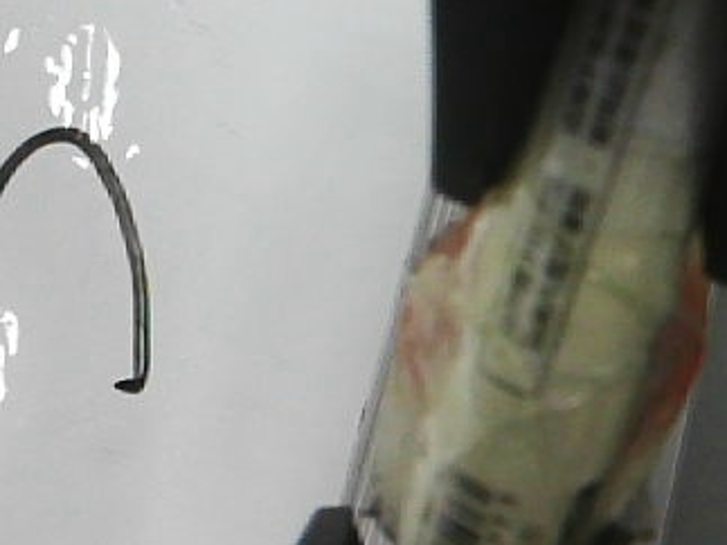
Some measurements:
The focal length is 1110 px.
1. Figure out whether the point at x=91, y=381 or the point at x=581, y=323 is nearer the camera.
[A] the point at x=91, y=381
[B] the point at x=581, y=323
B
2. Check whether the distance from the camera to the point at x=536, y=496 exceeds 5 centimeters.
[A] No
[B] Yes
B
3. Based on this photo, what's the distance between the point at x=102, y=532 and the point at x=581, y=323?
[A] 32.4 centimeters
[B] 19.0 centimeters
B
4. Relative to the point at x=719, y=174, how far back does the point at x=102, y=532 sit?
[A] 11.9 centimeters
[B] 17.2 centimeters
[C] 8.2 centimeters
B
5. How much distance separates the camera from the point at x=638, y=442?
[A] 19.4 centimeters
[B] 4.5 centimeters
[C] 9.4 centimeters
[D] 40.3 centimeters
C
